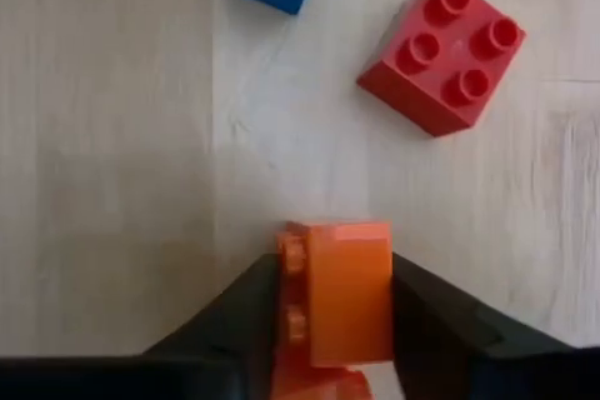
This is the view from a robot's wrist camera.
The physical width of the orange block at column 334, row 254 comes out to 2.4 cm.
In camera coordinates, the red block at column 434, row 74 has a depth of 10.6 cm.
